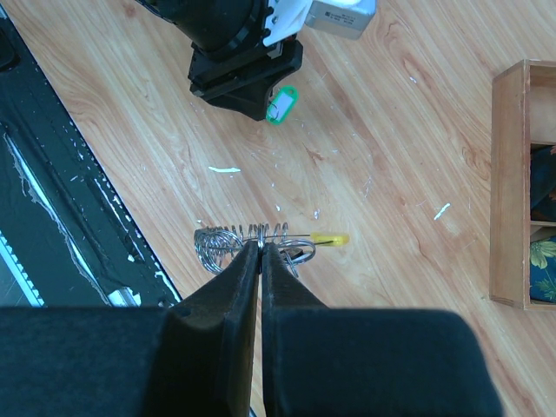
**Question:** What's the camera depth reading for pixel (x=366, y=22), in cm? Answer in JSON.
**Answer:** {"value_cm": 22.0}

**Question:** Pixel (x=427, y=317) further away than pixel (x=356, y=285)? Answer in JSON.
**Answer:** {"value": false}

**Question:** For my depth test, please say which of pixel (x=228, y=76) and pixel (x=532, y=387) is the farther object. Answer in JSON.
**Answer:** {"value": "pixel (x=532, y=387)"}

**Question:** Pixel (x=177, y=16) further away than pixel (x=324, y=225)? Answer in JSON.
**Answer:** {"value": false}

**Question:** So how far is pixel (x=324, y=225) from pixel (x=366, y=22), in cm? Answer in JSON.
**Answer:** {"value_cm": 20.9}

